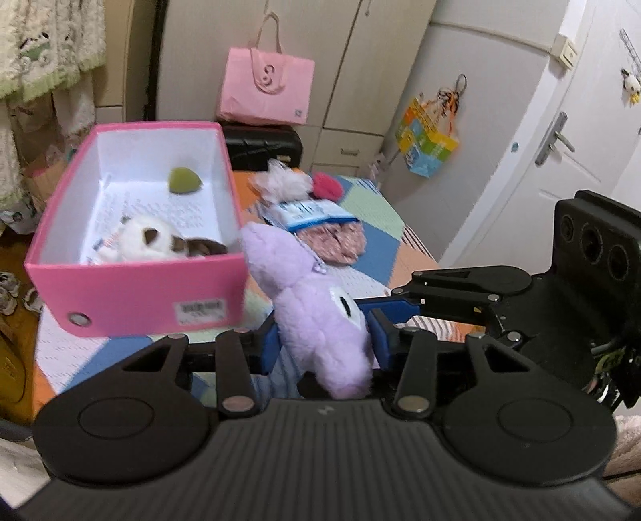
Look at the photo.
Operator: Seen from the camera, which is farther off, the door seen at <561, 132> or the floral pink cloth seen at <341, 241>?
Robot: door
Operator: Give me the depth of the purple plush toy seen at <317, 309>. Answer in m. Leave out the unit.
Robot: 0.126
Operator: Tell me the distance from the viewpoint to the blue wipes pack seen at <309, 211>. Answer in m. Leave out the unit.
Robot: 0.434
